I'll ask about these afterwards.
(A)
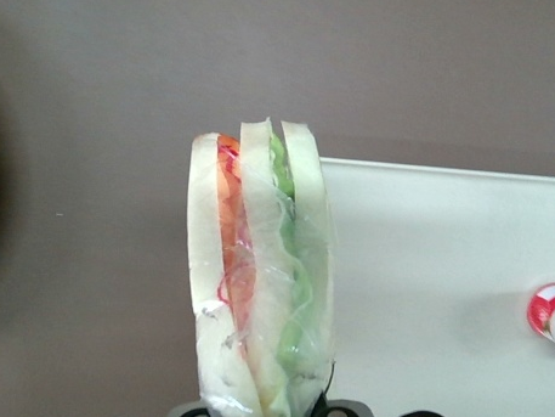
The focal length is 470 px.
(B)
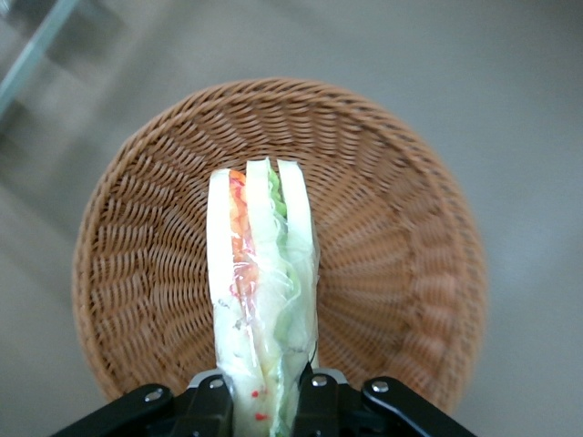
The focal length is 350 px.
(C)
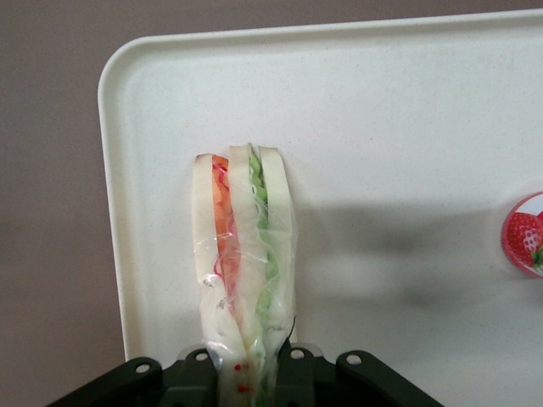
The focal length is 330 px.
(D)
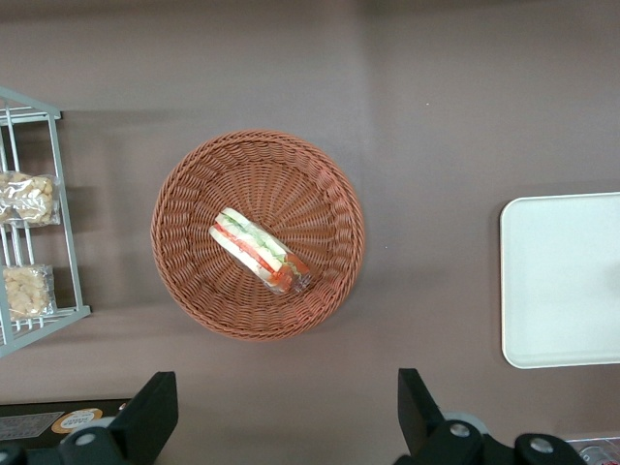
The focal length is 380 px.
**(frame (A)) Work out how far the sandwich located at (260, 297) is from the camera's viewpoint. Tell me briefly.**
About 13 cm.

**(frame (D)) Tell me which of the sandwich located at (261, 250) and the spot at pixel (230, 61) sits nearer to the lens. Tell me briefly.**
Looks like the sandwich located at (261, 250).

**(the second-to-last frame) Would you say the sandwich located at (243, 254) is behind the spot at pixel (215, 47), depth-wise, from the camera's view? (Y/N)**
N

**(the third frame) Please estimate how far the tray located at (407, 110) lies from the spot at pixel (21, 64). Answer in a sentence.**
The distance is about 23 cm.

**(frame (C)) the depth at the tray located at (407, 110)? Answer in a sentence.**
The depth is 18 cm.

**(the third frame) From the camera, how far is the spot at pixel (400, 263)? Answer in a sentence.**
The spot at pixel (400, 263) sits about 19 cm away.

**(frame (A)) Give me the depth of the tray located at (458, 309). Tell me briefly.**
Approximately 40 cm.

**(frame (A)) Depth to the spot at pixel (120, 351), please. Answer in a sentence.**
I'd estimate 41 cm.

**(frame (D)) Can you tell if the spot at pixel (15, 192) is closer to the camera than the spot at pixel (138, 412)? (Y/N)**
N

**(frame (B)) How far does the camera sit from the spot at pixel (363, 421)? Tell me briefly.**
Around 10 cm.

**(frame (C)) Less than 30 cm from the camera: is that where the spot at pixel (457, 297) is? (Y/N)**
Y

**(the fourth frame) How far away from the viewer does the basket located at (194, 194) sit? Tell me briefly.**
Estimated at 55 cm.

